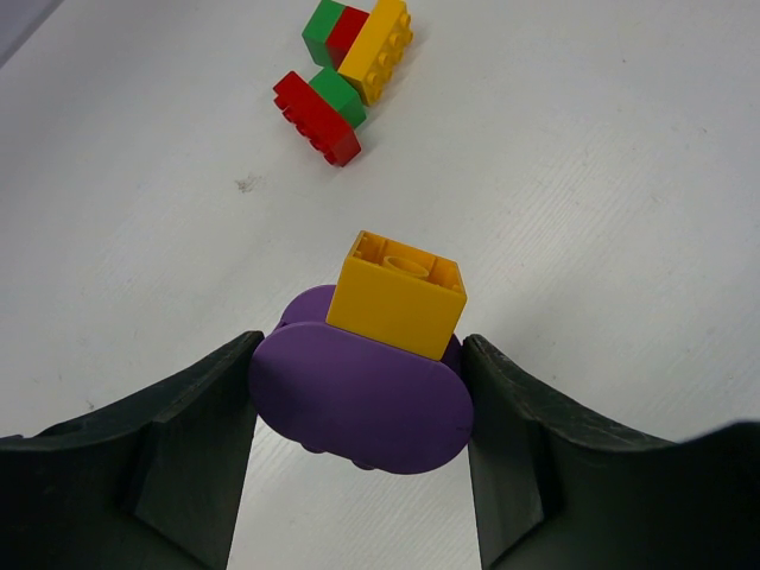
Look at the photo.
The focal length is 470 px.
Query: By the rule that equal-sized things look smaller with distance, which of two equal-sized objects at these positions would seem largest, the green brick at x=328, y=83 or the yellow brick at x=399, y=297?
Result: The yellow brick.
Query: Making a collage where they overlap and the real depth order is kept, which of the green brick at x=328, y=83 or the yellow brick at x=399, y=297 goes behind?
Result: The green brick.
